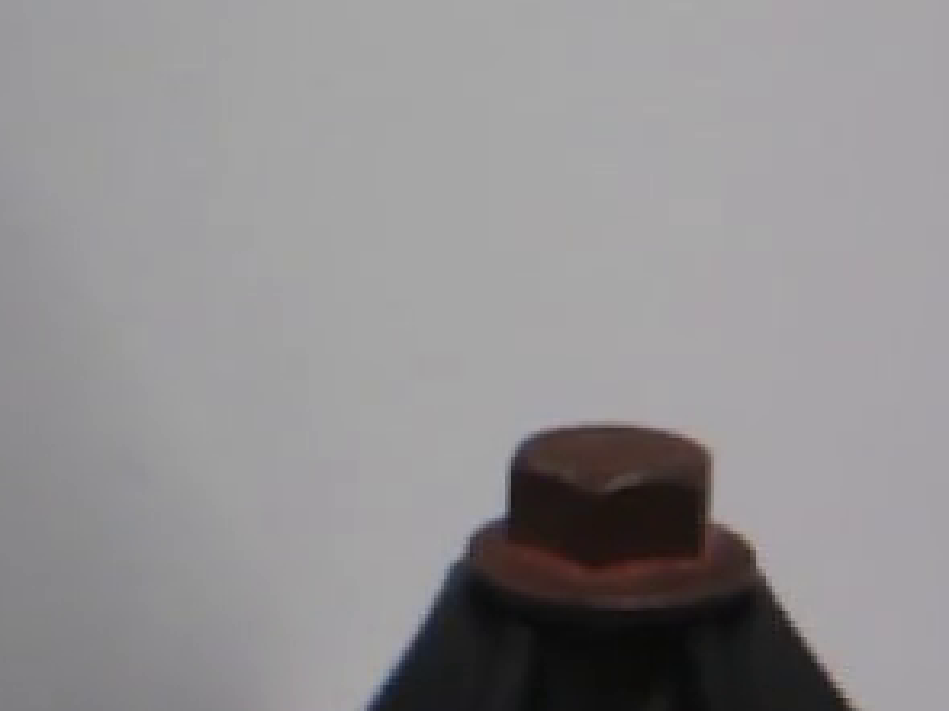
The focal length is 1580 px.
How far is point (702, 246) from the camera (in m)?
0.65
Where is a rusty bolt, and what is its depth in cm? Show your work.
Location: (606, 500)
Opposite edges: (506, 495), (709, 495)
Size in the image = 709 - 506 = 203 px
Real size: about 1.4 cm
Depth = focal length * real size / size in the image = 1580 * 1.4 / 203 = 10.9 cm
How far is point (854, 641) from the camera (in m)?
0.65
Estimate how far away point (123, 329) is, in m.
0.81
